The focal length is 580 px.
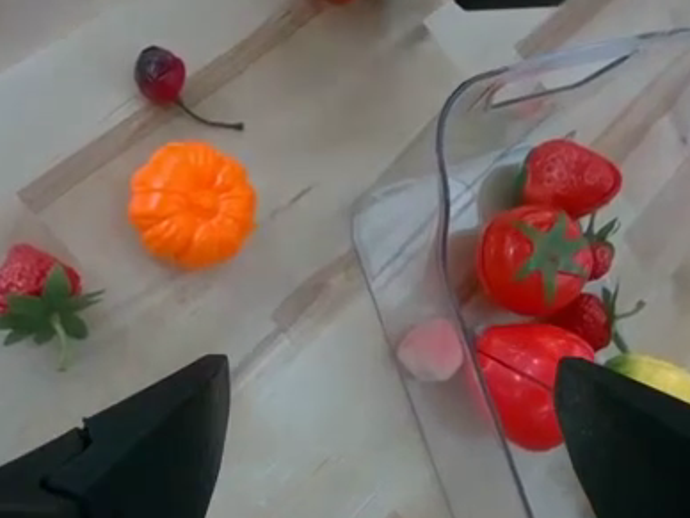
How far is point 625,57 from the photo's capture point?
0.381 metres

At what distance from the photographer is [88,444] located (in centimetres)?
6.8

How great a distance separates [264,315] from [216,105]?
0.335 feet

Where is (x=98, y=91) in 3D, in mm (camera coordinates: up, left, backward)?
(74, 109, -257)

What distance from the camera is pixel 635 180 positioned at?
368 millimetres

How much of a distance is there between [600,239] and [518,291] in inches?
3.20

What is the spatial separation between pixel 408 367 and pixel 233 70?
6.59 inches

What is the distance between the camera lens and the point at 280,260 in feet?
0.902

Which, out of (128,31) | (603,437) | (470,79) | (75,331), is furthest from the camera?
(470,79)

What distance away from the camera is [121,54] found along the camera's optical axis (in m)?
0.263

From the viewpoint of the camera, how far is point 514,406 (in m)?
0.255

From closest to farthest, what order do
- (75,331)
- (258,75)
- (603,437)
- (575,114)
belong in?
(603,437), (75,331), (258,75), (575,114)

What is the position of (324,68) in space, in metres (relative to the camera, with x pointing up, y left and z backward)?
(0.098, 0.010, -0.300)

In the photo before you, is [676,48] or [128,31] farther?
[676,48]

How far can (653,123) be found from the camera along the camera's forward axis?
1.255 feet

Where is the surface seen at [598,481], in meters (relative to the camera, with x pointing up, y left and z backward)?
(-0.036, -0.041, -0.091)

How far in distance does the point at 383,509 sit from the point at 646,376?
150mm

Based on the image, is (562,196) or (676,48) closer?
(562,196)

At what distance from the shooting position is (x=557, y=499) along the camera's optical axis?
309mm

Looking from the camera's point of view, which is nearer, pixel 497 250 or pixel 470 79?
pixel 497 250

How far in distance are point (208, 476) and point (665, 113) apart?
40.2 cm

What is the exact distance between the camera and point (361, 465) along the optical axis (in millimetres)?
273

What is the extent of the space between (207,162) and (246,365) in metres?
0.092
